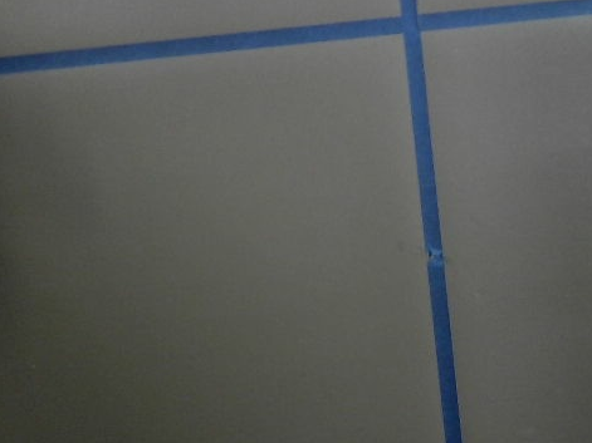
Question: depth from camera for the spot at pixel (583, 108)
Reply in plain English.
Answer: In this image, the depth of the spot at pixel (583, 108) is roughly 32.6 centimeters.

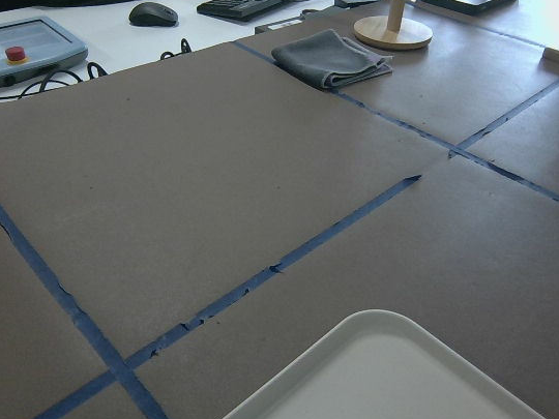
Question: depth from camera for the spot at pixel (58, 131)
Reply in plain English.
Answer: In this image, the depth of the spot at pixel (58, 131) is roughly 52.0 centimeters.

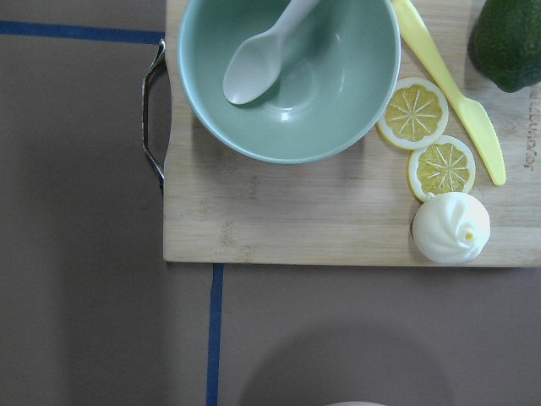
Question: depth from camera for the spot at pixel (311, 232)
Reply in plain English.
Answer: In this image, the depth of the spot at pixel (311, 232) is roughly 32.5 centimeters.

